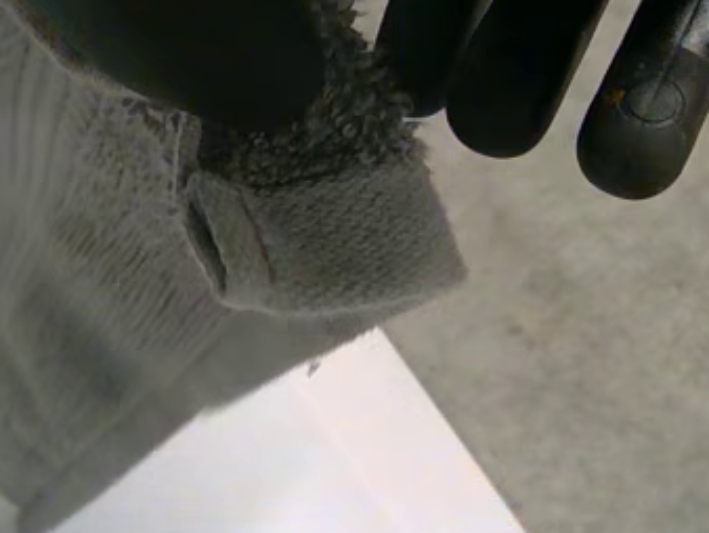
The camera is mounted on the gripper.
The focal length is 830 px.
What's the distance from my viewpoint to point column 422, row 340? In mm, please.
about 788 millimeters
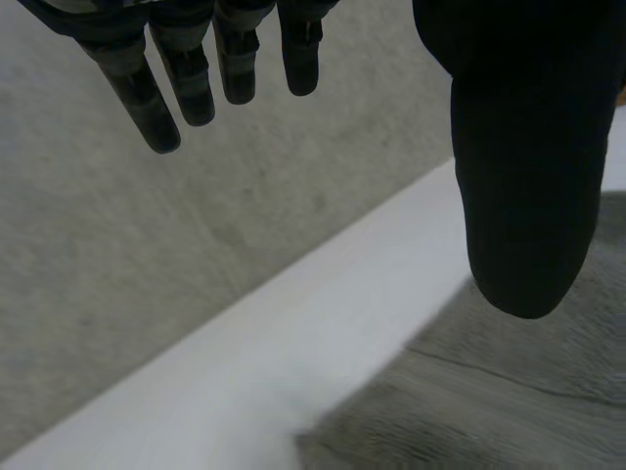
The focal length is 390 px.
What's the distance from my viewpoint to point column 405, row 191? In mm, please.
about 799 millimeters
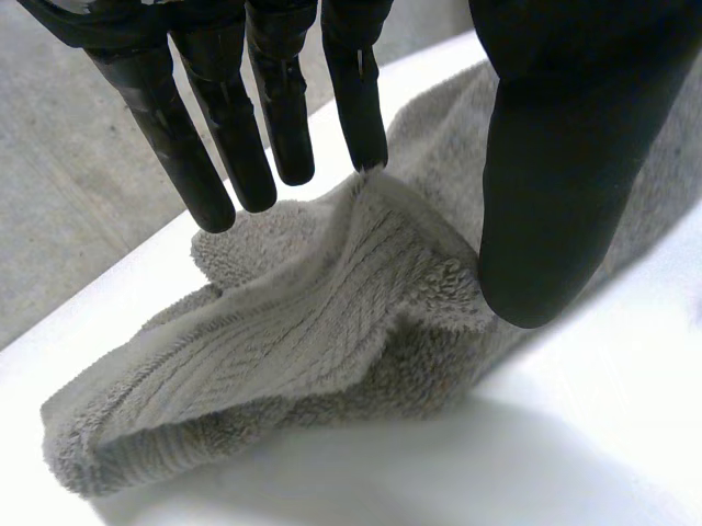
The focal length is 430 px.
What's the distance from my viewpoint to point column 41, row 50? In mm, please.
about 555 millimeters
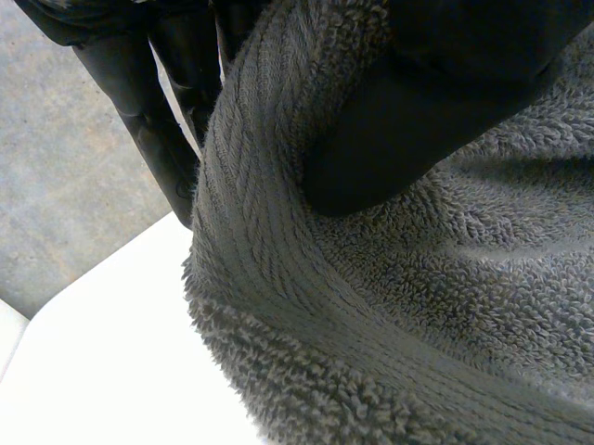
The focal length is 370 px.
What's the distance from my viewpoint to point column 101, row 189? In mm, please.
about 557 millimeters
